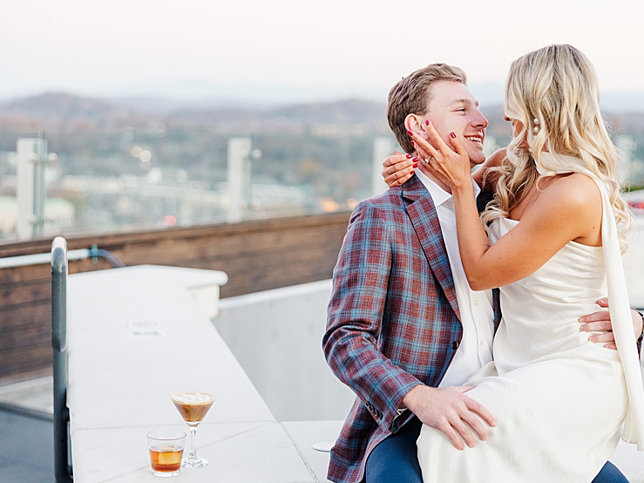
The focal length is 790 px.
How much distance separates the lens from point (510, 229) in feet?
5.15

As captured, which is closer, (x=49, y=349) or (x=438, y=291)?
(x=438, y=291)

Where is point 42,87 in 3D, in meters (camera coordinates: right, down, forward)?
(-2.07, -1.14, 5.90)

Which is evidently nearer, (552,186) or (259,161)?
(552,186)

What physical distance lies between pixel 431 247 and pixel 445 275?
7 centimetres

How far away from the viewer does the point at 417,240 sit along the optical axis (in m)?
1.70

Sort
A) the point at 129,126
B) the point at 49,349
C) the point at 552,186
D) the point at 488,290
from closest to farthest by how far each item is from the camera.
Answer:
1. the point at 552,186
2. the point at 488,290
3. the point at 49,349
4. the point at 129,126

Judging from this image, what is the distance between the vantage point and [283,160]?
7086 mm

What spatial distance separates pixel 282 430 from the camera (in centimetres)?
206

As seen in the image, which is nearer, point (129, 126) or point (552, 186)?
point (552, 186)

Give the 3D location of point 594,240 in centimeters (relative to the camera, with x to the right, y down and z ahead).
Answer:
(51, 0, 147)

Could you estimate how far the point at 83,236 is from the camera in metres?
5.26

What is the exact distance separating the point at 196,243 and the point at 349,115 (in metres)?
3.02

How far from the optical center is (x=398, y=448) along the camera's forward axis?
157 centimetres

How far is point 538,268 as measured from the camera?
151cm

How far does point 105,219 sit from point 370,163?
10.6ft

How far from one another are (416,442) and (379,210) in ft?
1.62

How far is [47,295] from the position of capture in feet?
16.1

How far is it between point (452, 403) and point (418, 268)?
0.35 m

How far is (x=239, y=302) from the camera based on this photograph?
15.5ft

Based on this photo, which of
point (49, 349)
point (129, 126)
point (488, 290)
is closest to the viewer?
point (488, 290)

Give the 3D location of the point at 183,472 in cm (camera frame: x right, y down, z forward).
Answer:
(-30, 49, 170)

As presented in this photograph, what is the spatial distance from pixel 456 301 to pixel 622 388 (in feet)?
1.24
